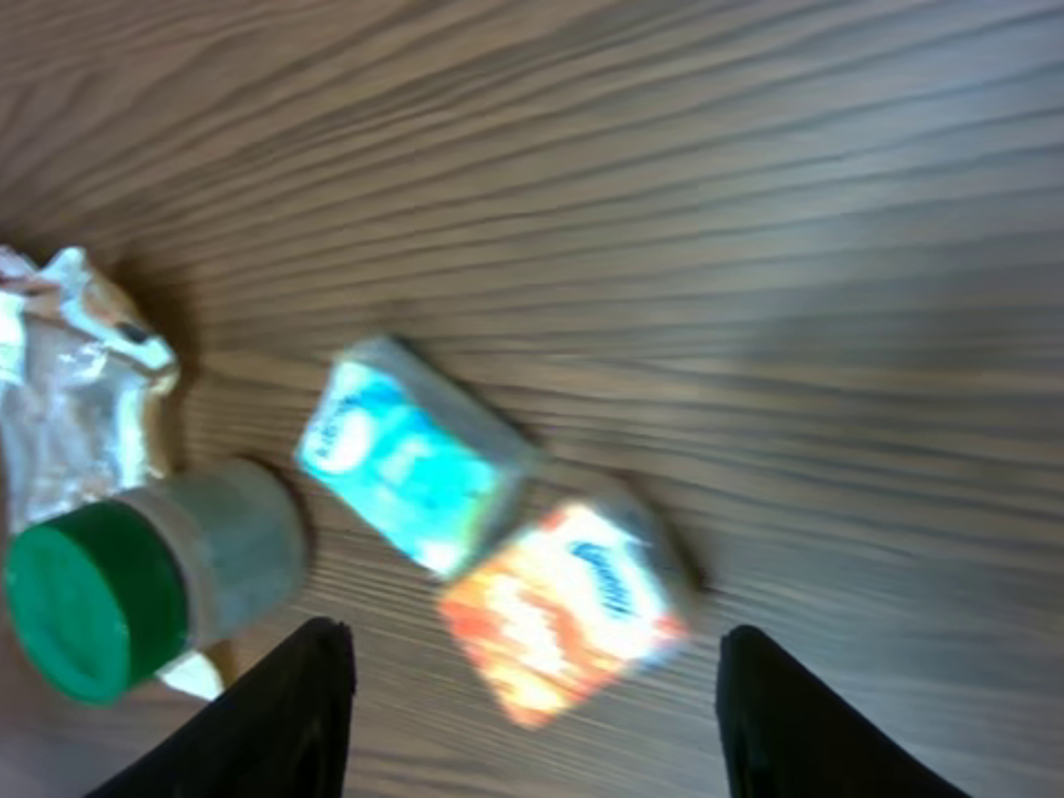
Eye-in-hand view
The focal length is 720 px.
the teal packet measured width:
7.5 cm
